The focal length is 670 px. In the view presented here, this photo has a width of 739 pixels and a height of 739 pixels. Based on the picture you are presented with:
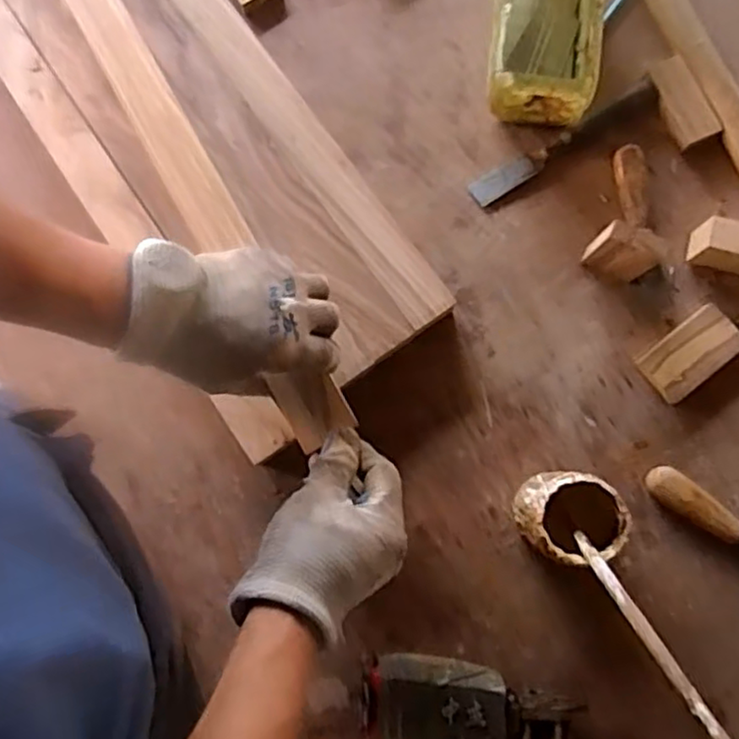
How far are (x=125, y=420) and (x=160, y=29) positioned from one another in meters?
0.367

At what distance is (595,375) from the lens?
59.8 cm

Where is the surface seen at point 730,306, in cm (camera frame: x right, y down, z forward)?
(31.4, -5.7, 60.6)

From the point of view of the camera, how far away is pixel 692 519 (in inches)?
22.56

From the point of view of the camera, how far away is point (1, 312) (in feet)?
1.217

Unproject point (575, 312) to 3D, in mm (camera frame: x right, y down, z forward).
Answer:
(180, -52, 603)

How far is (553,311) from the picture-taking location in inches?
23.82

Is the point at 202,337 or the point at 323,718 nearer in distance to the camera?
the point at 202,337

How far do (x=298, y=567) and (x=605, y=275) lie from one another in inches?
14.59

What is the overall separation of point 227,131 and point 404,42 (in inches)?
7.89

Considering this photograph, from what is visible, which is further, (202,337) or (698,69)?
(698,69)

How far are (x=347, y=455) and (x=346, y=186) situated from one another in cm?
24.3

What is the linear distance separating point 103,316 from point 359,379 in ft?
0.853

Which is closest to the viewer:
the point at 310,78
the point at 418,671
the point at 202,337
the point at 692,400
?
the point at 202,337

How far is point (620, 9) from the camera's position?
24.72 inches

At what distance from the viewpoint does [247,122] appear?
58.7 cm

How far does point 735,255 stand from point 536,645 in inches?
14.33

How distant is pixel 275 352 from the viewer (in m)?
0.434

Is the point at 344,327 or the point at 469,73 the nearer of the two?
the point at 344,327

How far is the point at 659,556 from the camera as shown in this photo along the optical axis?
0.580 m

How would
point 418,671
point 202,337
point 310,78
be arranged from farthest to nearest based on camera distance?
point 310,78
point 418,671
point 202,337

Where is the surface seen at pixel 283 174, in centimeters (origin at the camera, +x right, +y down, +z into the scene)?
(-7.7, -17.4, 58.3)

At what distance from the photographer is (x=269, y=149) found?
58.4cm
